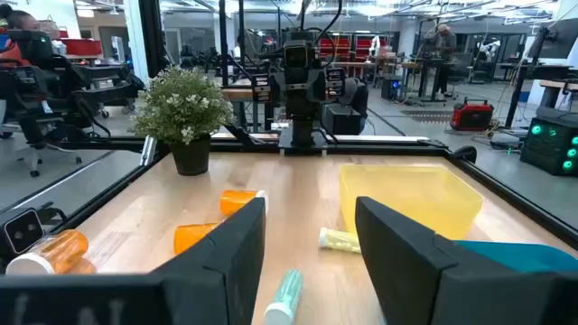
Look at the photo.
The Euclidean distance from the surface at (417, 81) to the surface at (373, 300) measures 5.32 meters.
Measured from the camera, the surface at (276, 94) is 0.60 meters away.
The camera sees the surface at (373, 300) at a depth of 0.31 meters.
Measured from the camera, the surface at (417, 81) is 4.95 meters away.
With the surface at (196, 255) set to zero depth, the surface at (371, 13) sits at 4.50 meters.
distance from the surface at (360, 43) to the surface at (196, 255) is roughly 5.15 meters
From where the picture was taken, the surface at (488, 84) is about 4.80 meters away.
